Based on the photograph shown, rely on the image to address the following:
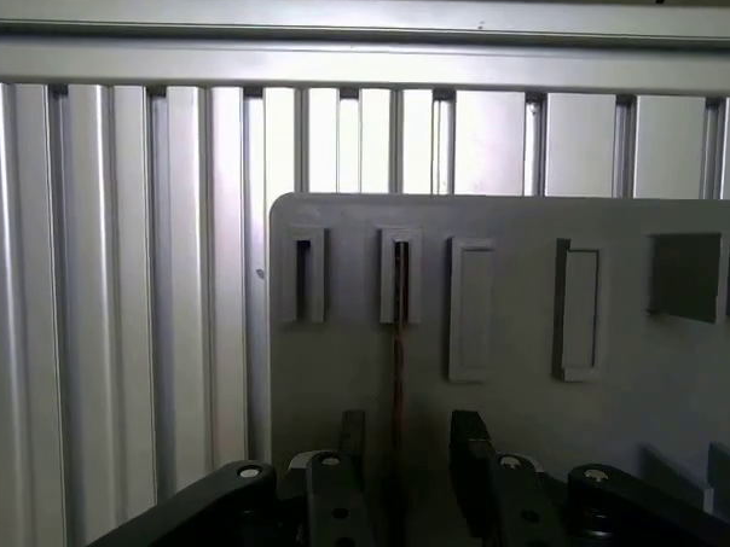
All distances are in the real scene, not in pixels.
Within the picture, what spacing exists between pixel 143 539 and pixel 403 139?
166 millimetres

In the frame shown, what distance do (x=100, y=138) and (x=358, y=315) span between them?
5.08 inches

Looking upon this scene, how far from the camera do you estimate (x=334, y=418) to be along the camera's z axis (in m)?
0.199

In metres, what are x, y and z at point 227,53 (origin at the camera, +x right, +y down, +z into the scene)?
(-0.056, -0.090, 0.196)

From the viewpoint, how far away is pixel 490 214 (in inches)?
7.63

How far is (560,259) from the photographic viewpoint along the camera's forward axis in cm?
19.4

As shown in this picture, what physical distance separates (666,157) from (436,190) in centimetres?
10.1

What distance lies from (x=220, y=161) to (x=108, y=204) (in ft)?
0.166

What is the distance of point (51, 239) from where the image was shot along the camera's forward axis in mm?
200

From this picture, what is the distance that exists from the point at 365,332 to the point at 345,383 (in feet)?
0.076

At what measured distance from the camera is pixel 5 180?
19.7 cm

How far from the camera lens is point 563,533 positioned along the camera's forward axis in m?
0.080

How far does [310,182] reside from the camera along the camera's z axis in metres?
0.201

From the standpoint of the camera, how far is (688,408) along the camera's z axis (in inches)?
8.05

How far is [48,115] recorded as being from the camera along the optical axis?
197mm

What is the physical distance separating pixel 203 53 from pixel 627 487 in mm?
207

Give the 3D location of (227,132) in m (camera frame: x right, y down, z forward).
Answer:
(-0.057, -0.059, 0.199)

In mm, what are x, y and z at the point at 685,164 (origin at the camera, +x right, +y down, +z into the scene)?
(139, -47, 204)
